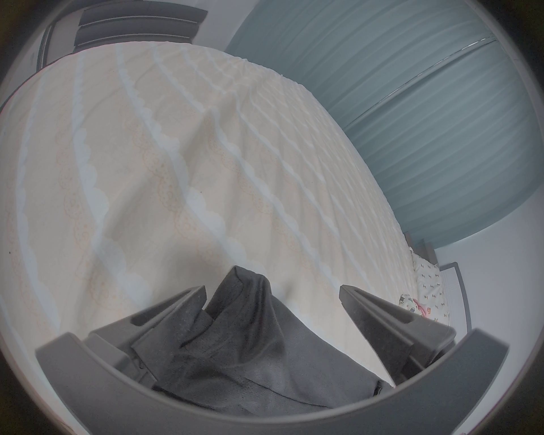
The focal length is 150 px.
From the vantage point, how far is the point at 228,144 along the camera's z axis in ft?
0.540

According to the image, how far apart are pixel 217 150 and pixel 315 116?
0.562 metres

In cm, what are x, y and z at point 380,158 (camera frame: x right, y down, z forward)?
(96.0, -52.4, 105.7)

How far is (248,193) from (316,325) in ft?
0.564

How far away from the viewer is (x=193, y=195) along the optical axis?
119 millimetres

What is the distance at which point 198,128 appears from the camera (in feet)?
0.418

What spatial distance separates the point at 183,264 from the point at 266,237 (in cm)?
8.3

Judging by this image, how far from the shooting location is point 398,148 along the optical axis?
0.923 meters

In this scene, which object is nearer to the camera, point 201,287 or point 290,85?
point 201,287

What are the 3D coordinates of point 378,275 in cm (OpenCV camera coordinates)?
(27.5, 14.8, 30.9)

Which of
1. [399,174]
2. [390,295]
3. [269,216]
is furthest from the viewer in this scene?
[399,174]

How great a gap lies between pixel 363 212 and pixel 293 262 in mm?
334

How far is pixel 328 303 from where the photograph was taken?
0.169 metres

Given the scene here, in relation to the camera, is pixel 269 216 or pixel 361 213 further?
pixel 361 213

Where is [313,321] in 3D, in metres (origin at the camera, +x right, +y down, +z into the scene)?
(0.049, 0.119, 0.145)

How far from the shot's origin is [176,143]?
10.5cm

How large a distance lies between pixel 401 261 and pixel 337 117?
1206 millimetres

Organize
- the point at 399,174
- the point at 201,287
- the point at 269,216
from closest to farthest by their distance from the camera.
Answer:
the point at 201,287
the point at 269,216
the point at 399,174

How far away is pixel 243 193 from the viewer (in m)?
0.153

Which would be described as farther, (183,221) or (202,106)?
(202,106)

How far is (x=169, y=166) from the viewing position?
0.099 meters

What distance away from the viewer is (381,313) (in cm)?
5.1

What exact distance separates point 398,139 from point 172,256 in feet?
5.041
